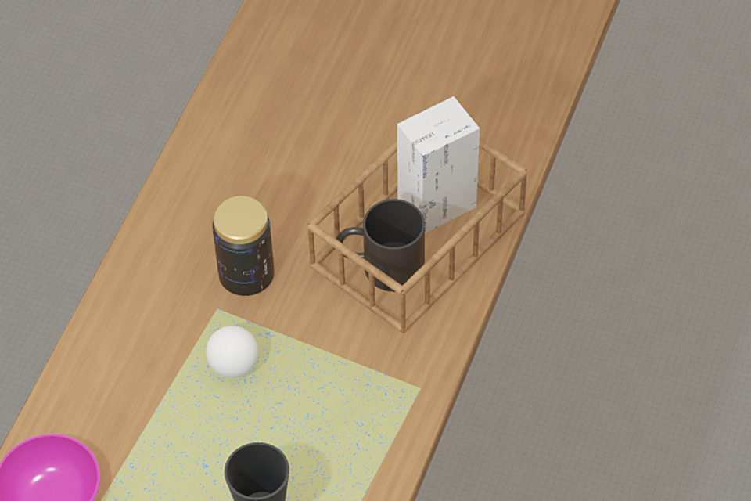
(1) Give an estimate of the distance between the jar located at column 243, row 246 and the box located at column 439, row 162.
A: 28 centimetres B: 6 centimetres C: 13 centimetres
Solution: A: 28 centimetres
(2) The ball located at column 231, row 351: less than 100 centimetres from camera?
A: No B: Yes
Solution: A: No
(3) Compute the depth of the mug located at column 392, row 239 in camera coordinates.
A: 284 centimetres B: 157 centimetres
Solution: A: 284 centimetres
(4) What depth would a depth sensor at the camera report for the jar located at column 243, row 246?
A: 524 centimetres B: 271 centimetres
Solution: B: 271 centimetres
(5) Camera distance of the spot at column 530, row 225?
A: 1613 centimetres B: 788 centimetres C: 385 centimetres D: 188 centimetres
Solution: C: 385 centimetres
(6) What depth does the camera see the box located at column 439, row 162 at?
A: 191 centimetres B: 275 centimetres
Solution: B: 275 centimetres
(7) Where along the depth axis is the spot at column 232, row 455, counting from the camera?
A: 255 centimetres B: 130 centimetres
Solution: A: 255 centimetres
(8) In this picture, how far from the camera is the spot at column 218, row 405?
A: 47 centimetres B: 151 centimetres C: 85 centimetres D: 271 centimetres
Solution: D: 271 centimetres
